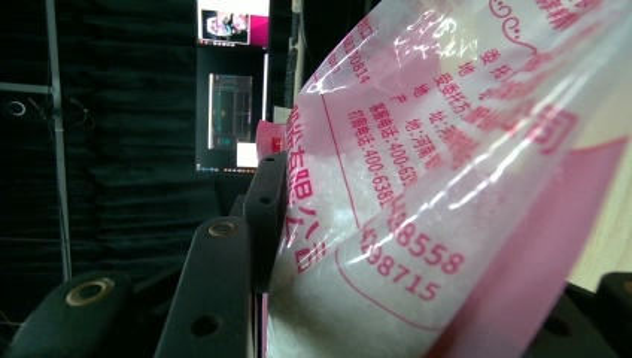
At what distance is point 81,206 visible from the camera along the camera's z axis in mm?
2330

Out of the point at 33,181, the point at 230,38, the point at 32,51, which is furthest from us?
the point at 33,181

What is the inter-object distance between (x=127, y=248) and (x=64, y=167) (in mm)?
714

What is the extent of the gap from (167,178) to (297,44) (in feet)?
4.53

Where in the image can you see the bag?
(449,185)

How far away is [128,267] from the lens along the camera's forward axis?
2412 millimetres

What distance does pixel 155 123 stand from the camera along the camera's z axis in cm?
223.8

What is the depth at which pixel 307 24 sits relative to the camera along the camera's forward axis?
3.596 feet

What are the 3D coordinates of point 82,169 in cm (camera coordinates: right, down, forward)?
(-166.0, -7.2, 228.7)

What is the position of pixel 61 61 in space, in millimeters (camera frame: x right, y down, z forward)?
(-1706, -790, 2156)

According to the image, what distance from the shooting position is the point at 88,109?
221.5 centimetres

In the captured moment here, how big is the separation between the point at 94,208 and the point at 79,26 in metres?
1.24

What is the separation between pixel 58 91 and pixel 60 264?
50.41 inches

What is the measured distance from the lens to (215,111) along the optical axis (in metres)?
1.92

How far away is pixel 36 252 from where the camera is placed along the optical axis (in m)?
2.41

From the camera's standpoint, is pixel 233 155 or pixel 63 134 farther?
pixel 63 134

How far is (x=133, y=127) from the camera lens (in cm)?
224.2

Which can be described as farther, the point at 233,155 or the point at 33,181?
the point at 33,181
